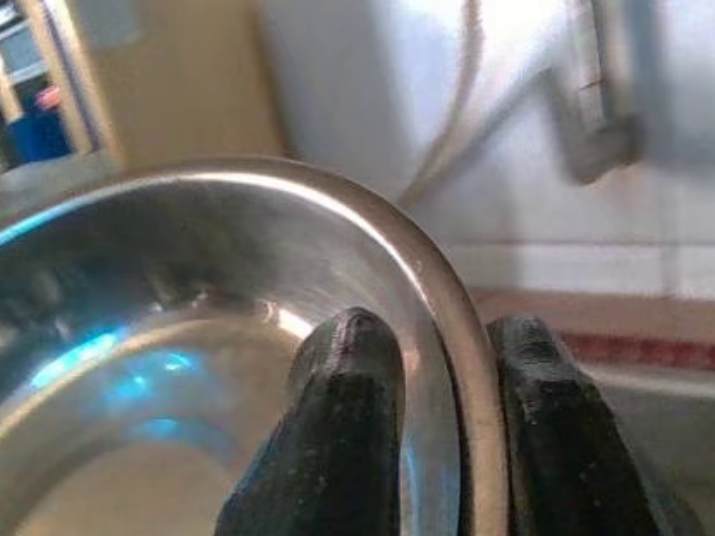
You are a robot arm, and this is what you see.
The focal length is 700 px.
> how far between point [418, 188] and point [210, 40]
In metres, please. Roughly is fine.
0.19 metres.
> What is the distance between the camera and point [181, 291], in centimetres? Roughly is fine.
17 centimetres.
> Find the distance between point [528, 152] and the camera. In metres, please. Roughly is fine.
0.48 metres.
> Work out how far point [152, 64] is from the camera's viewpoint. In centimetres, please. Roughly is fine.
49 centimetres.
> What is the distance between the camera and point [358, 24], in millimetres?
531 millimetres.
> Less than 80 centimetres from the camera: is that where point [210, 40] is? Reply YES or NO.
YES.
